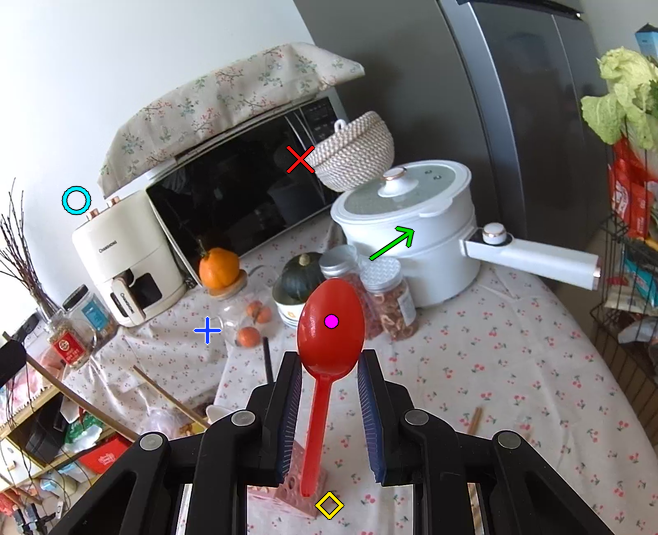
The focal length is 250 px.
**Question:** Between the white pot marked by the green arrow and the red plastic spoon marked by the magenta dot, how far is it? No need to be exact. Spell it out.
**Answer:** Three hundred nine millimetres.

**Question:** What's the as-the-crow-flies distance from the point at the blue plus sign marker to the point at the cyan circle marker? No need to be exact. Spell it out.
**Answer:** Six hundred seven millimetres.

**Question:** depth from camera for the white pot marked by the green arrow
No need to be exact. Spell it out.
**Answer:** Three hundred ninety-seven millimetres.

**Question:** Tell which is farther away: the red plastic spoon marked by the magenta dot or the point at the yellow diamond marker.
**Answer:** The point at the yellow diamond marker.

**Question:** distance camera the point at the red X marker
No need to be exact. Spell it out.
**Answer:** Six hundred forty-seven millimetres.

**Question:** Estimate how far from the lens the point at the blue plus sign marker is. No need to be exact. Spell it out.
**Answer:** Seven hundred eighteen millimetres.

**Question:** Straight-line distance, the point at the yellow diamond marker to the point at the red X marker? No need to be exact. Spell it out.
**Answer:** Six hundred forty-six millimetres.

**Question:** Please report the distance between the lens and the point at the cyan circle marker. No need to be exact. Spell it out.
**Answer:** Six hundred seventy-seven millimetres.

